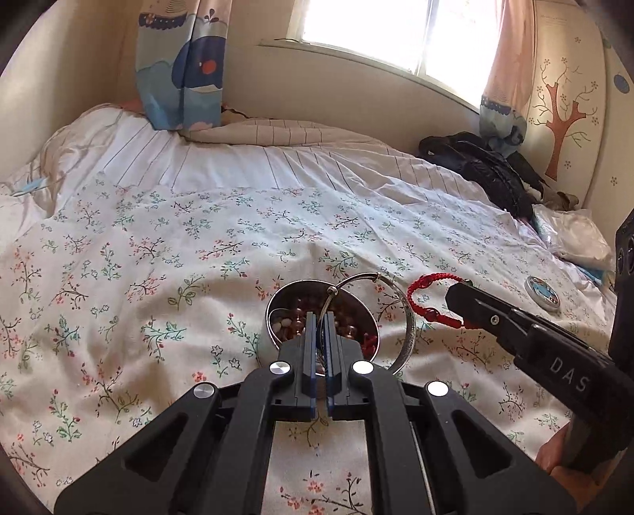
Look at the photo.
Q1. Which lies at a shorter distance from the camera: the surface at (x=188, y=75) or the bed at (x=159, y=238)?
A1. The bed at (x=159, y=238).

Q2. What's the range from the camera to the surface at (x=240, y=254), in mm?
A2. Approximately 282 mm.

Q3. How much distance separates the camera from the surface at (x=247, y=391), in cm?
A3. Approximately 6.7 cm.

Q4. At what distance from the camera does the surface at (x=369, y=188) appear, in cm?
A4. Approximately 57.8 cm.

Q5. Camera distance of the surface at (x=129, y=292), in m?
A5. Approximately 0.205 m.

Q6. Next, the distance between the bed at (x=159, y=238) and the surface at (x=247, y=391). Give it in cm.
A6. Approximately 31.3 cm.

